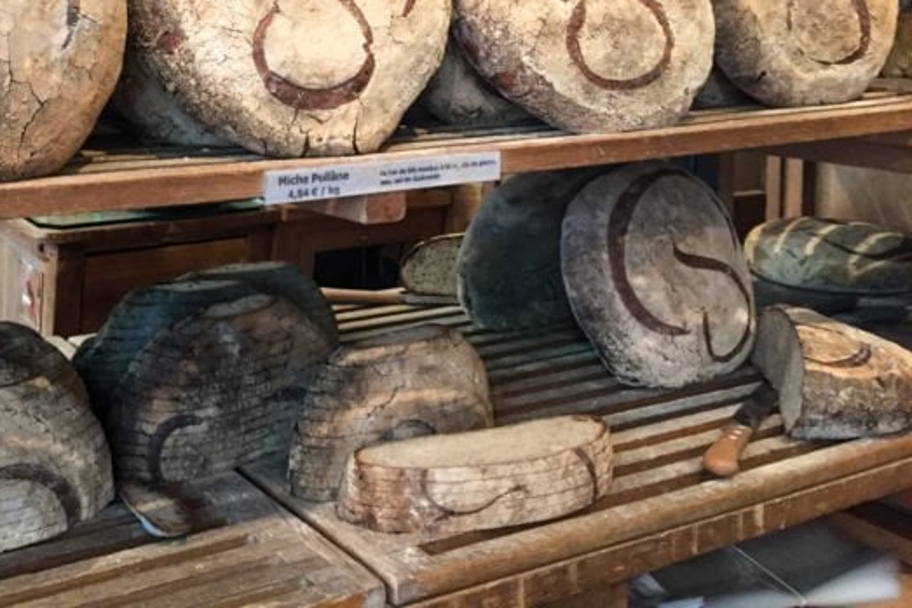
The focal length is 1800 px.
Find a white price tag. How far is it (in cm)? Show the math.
Position in the image: (377, 176)
Endpoints: (264, 189), (499, 164)
Size in the image = √((499 − 264)² + (189 − 164)²) = 236 px
Real size ≈ 19.1 cm
Depth = focal length × real size ÷ size in the image = 1800 × 19.1 ÷ 236 = 145.7 cm
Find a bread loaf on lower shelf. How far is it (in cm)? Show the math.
Position in the image: (480, 476)
Endpoints: (340, 497), (609, 459)
Size in the image = √((609 − 340)² + (497 − 459)²) = 272 px
Real size ≈ 22.8 cm
Depth = focal length × real size ÷ size in the image = 1800 × 22.8 ÷ 272 = 150.9 cm
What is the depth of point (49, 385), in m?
1.516
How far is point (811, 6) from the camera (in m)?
1.773
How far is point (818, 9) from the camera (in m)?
1.774
